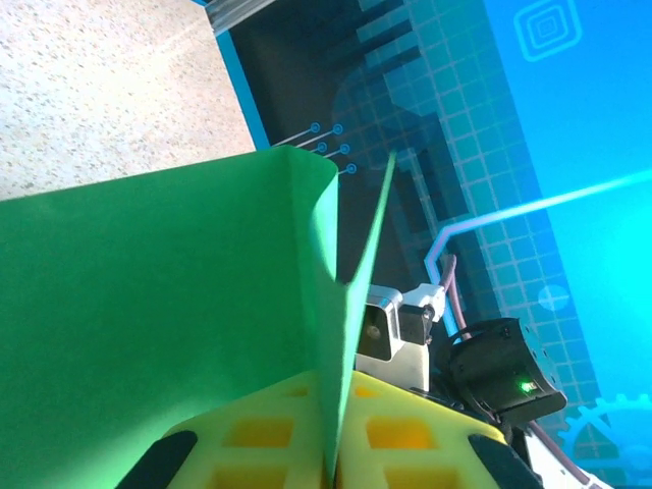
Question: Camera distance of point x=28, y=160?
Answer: Roughly 13.1 inches

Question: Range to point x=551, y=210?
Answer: Roughly 23.9 inches

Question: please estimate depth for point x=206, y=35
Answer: Roughly 25.4 inches

